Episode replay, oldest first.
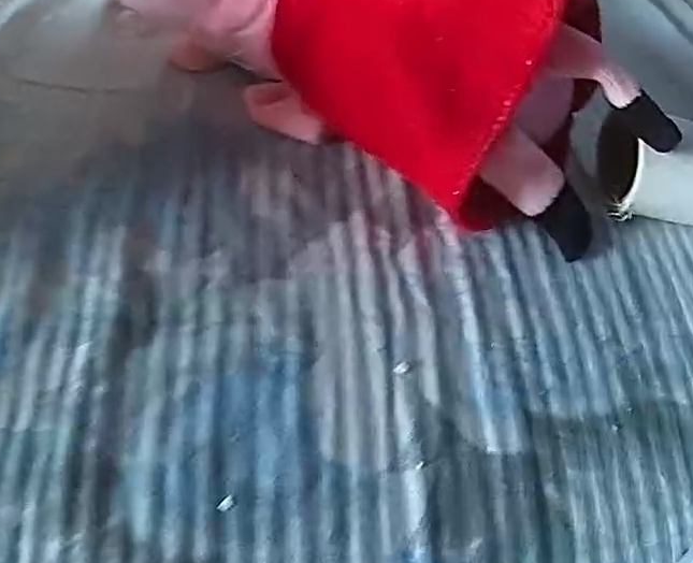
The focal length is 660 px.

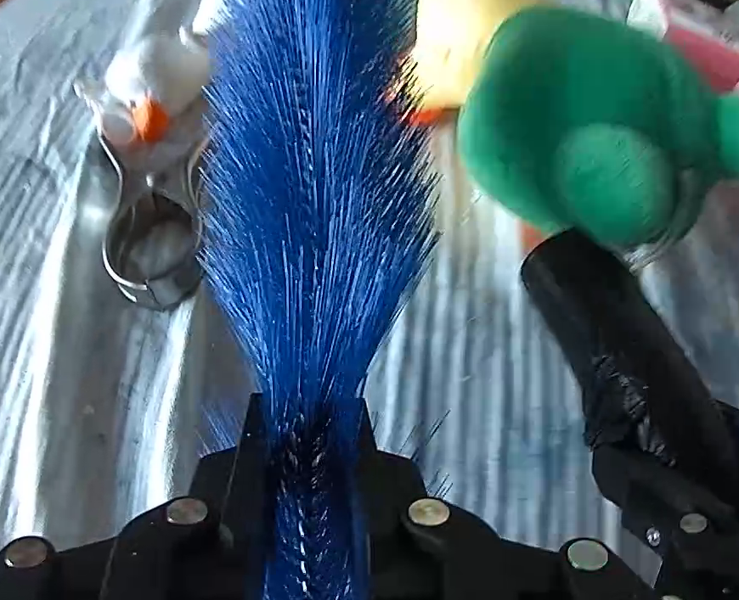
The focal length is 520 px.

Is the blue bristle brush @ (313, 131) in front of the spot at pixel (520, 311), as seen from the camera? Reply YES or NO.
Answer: YES.
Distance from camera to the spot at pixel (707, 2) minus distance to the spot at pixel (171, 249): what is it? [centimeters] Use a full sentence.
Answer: How much farther the spot at pixel (707, 2) is than the spot at pixel (171, 249) from the camera: 13.5 centimetres.
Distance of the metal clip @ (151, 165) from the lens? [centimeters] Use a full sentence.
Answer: The distance from the camera to the metal clip @ (151, 165) is 28.1 centimetres.
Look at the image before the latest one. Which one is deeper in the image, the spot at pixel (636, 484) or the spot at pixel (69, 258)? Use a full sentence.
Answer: Given the spot at pixel (69, 258) and the spot at pixel (636, 484), the farther one from the lens is the spot at pixel (69, 258).
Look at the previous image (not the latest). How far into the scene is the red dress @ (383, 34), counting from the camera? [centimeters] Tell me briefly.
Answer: The scene depth at the red dress @ (383, 34) is 21.3 centimetres.
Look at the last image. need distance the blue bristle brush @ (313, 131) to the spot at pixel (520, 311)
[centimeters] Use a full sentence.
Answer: The blue bristle brush @ (313, 131) and the spot at pixel (520, 311) are 17.1 centimetres apart.
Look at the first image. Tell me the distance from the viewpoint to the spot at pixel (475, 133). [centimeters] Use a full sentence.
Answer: The spot at pixel (475, 133) appears at a camera distance of 20.7 centimetres.
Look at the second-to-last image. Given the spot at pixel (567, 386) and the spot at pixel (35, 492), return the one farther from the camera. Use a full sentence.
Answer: Checking the spot at pixel (567, 386) against the spot at pixel (35, 492), the farther from the camera turns out to be the spot at pixel (567, 386).
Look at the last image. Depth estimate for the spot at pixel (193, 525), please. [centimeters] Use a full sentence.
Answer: The camera sees the spot at pixel (193, 525) at a depth of 7.4 centimetres.
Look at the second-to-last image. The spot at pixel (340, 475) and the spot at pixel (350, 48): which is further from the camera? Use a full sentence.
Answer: Between the spot at pixel (340, 475) and the spot at pixel (350, 48), the object deeper in the scene is the spot at pixel (350, 48).
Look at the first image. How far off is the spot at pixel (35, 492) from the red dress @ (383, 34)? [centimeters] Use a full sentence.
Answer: The 3D distance between the red dress @ (383, 34) and the spot at pixel (35, 492) comes to 17.5 centimetres.
